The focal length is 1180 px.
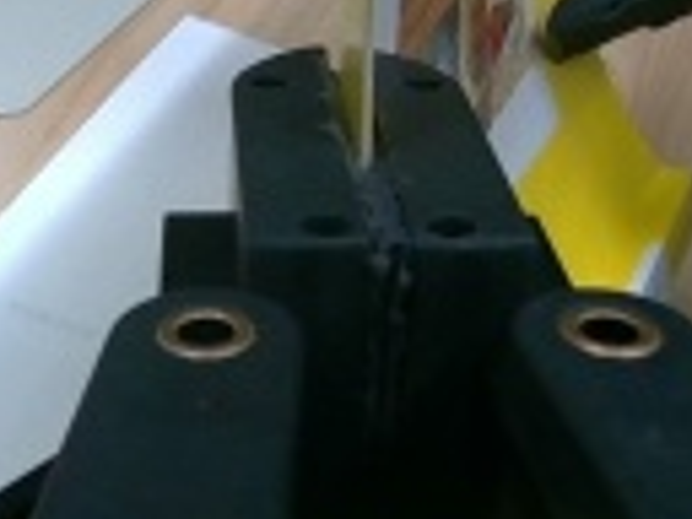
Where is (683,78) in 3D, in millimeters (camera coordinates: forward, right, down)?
(374, 105, -57)

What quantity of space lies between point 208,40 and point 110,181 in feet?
0.20

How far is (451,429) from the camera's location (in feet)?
0.30

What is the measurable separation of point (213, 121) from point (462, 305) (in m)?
0.25

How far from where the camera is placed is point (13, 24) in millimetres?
335

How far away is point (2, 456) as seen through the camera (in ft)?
0.85

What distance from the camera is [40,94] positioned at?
32.1 centimetres

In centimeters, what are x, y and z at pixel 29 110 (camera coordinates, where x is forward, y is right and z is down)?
(31.9, -8.8, -4.1)

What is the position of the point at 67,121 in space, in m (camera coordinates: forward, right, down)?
(0.319, -0.078, -0.038)

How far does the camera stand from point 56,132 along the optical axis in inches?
12.44

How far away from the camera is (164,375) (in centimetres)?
7.4

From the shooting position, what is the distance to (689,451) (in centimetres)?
6.8

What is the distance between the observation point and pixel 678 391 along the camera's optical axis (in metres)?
0.07

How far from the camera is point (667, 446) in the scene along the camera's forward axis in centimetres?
6.9

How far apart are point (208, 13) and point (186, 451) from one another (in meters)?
0.30
